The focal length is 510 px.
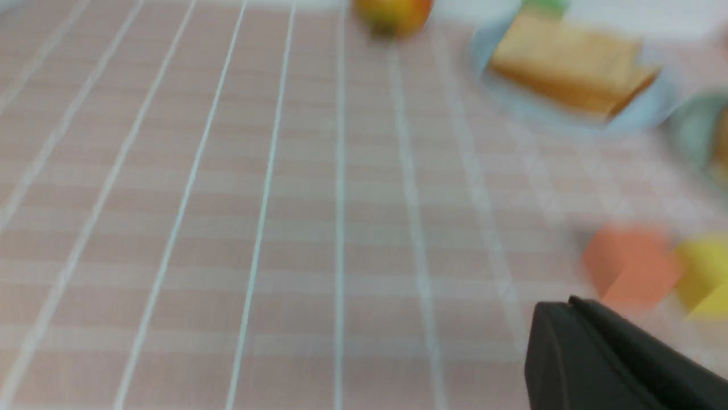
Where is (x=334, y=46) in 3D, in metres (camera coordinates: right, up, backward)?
(-0.026, 0.134, -0.419)

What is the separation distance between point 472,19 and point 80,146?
0.344m

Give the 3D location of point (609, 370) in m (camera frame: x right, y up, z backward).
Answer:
(0.042, -0.027, -0.089)

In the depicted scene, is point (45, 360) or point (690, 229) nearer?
point (45, 360)

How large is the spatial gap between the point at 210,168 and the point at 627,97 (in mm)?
309

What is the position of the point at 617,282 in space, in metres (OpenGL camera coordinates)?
(0.132, -0.038, -0.272)

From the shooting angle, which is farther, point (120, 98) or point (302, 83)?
point (302, 83)

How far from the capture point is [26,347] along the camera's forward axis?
0.223 meters

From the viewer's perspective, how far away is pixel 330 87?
38.2 centimetres

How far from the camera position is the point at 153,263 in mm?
260

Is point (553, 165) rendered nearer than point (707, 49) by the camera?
Yes

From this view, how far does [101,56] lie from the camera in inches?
14.77

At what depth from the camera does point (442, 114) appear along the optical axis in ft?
1.226

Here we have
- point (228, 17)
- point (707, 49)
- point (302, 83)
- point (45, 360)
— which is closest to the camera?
point (45, 360)

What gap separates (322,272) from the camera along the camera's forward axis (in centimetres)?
26.8

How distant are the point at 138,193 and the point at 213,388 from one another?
0.128 metres

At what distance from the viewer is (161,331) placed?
235mm

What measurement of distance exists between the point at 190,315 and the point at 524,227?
0.191m

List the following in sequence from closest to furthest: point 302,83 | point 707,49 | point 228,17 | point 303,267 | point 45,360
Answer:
point 45,360, point 303,267, point 302,83, point 228,17, point 707,49

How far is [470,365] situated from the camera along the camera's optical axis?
0.240 meters

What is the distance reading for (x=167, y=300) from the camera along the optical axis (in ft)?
0.808

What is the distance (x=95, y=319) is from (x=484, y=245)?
20.1 centimetres

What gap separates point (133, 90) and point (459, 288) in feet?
0.837
